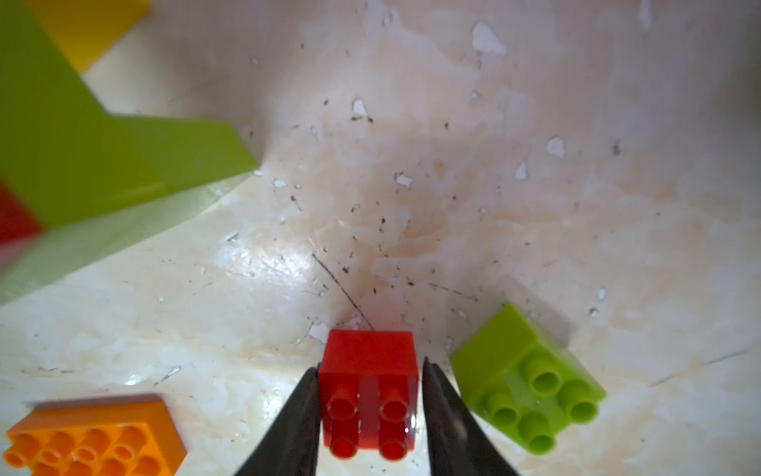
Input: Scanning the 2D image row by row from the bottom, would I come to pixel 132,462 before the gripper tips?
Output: yes
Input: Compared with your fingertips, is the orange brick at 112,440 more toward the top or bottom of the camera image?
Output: bottom
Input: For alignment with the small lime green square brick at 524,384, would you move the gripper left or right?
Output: right
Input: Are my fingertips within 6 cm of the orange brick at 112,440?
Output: no
